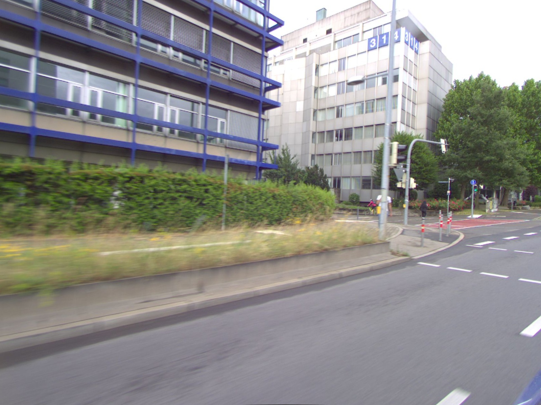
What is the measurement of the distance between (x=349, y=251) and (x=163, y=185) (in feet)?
22.5

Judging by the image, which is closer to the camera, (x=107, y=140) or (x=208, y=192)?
(x=208, y=192)

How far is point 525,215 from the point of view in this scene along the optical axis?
28963mm

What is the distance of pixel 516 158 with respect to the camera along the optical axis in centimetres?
3191

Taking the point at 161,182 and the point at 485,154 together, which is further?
the point at 485,154

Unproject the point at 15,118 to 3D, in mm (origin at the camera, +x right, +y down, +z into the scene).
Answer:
(-9646, -3079, 13135)

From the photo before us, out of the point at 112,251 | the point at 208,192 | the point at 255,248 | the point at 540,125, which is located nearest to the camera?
the point at 112,251

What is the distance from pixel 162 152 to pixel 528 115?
142 feet

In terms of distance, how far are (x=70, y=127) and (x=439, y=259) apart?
48.0 feet

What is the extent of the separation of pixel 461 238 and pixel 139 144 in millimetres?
13936

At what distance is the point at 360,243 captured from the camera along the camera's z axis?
7.78m

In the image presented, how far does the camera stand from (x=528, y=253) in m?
9.08

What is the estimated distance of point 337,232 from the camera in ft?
26.2

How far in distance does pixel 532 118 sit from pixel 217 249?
158ft

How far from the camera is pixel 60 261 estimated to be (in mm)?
4825

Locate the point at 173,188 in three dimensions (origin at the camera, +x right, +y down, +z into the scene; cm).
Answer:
(-329, -47, 1164)

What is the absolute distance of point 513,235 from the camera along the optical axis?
45.1 feet

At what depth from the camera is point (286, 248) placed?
265 inches

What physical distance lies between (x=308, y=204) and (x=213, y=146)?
247 inches

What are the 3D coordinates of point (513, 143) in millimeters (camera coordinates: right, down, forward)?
(26016, -6070, 34696)

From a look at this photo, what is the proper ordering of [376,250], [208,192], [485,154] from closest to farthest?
1. [376,250]
2. [208,192]
3. [485,154]

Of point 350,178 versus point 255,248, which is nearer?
point 255,248

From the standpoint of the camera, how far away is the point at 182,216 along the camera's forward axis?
11858 millimetres
